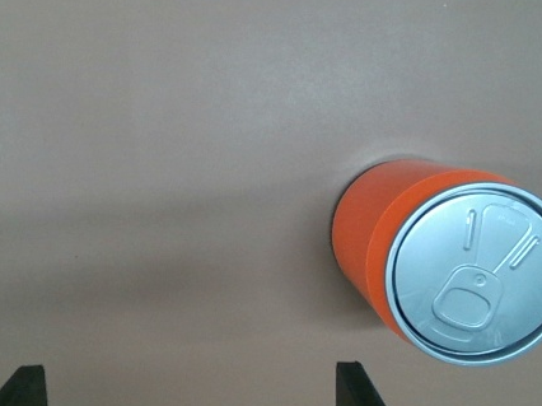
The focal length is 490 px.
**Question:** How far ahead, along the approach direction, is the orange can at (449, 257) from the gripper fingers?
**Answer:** Roughly 26.2 cm.

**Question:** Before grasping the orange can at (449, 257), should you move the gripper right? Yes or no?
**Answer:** Yes.

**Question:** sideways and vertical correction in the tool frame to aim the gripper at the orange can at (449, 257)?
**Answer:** Right by 21.0 cm and down by 2.9 cm.

